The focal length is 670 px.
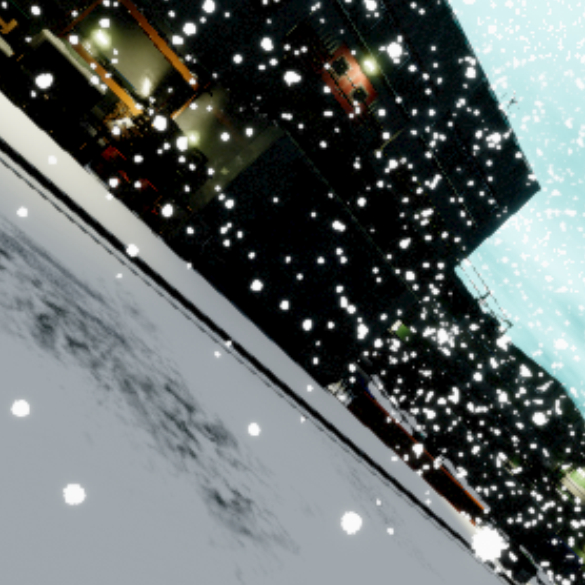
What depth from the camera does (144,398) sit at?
9461 millimetres

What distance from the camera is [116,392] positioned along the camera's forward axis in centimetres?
879

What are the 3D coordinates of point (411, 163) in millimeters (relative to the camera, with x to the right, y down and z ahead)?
(5811, -6275, 32261)

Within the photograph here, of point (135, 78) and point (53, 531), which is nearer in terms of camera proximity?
point (53, 531)

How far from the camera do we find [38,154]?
14737 millimetres

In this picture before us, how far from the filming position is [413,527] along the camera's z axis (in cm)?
2016

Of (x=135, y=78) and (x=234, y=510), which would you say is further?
(x=135, y=78)

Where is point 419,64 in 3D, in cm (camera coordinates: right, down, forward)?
(578, -1028, 2989)

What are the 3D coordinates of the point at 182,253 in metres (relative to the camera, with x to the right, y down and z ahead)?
(-3.31, -1.19, 20.58)

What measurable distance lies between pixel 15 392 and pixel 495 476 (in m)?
55.8

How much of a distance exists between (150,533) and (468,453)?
186 feet

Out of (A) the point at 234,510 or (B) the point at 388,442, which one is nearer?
(A) the point at 234,510

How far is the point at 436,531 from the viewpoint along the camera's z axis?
77.5 feet

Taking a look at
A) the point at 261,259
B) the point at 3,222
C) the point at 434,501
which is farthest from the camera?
the point at 434,501

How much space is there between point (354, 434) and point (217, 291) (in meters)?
6.70

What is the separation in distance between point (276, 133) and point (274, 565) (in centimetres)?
1408

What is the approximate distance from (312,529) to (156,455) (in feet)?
13.7

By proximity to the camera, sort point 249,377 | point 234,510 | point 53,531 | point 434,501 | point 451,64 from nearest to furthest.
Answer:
point 53,531, point 234,510, point 249,377, point 434,501, point 451,64

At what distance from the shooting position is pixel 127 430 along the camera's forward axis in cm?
814

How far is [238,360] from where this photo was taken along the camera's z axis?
678 inches

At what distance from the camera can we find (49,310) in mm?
9033

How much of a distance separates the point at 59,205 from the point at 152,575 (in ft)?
30.5

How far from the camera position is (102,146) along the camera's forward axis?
1838 cm
